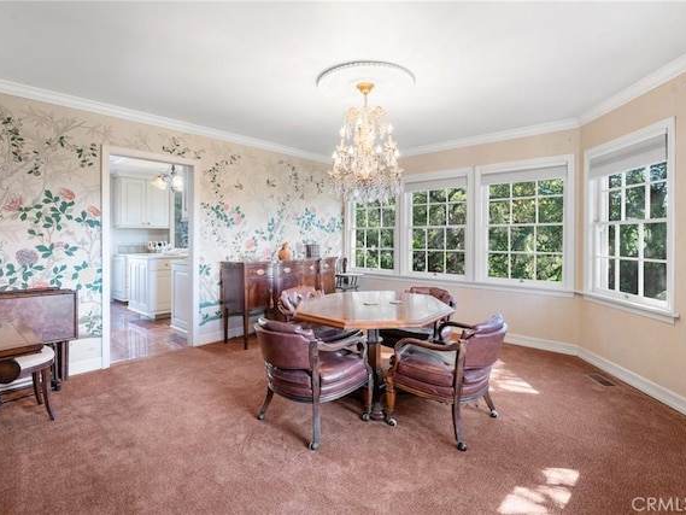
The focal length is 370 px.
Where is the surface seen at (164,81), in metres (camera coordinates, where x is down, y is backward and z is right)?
(-1.45, -3.06, -1.47)

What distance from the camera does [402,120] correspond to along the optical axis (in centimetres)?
403

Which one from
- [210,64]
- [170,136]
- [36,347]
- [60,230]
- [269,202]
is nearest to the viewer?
[36,347]

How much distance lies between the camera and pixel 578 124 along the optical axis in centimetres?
398

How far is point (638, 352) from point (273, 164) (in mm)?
4483

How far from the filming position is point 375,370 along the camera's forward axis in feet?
9.40

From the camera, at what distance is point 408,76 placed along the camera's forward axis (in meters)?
2.83

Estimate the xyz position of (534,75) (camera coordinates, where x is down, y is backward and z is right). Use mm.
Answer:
(-1445, -2955, 1522)

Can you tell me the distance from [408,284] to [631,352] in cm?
270

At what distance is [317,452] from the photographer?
2.22 m

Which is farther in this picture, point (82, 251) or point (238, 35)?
point (82, 251)

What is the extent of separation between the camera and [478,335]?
2.25 metres

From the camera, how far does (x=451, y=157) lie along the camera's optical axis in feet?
16.2

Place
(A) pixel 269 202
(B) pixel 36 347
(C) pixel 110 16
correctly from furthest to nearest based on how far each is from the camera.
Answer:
(A) pixel 269 202, (C) pixel 110 16, (B) pixel 36 347

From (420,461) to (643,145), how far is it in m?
3.14

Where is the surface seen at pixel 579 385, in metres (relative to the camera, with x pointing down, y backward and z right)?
(1.11, -3.24, 2.06)

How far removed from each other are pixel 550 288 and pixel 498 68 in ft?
8.41

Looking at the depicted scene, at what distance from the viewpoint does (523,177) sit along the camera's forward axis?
4.39 m

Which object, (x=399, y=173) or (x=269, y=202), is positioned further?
(x=269, y=202)

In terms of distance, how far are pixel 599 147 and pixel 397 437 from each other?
3.35m

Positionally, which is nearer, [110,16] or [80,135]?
[110,16]

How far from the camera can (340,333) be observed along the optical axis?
10.3ft

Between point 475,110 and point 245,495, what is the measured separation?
373 cm
